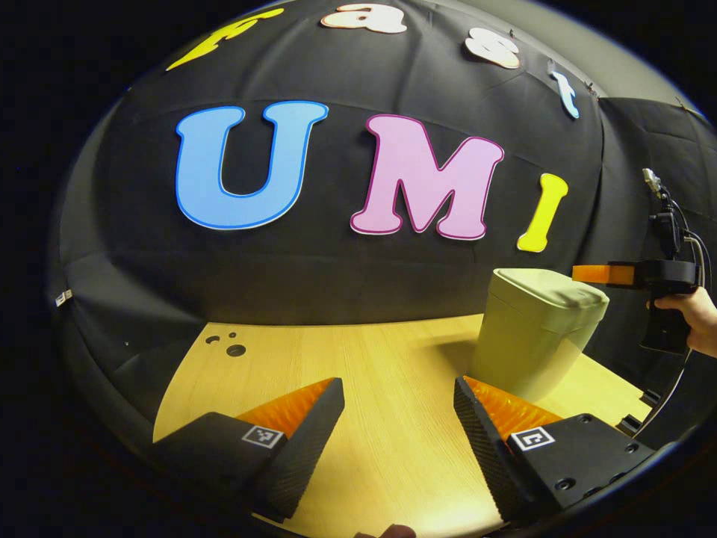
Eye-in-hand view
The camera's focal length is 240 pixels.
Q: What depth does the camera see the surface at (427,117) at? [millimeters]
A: The surface at (427,117) sits about 418 mm away.
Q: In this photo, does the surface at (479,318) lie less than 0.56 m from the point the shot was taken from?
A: No.
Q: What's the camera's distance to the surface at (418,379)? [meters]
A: Estimated at 0.465 m.
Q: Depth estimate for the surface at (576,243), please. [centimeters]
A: 64.3 cm, roughly.
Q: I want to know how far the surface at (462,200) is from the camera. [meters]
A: Looks like 0.520 m.
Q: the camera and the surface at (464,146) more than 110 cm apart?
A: No.
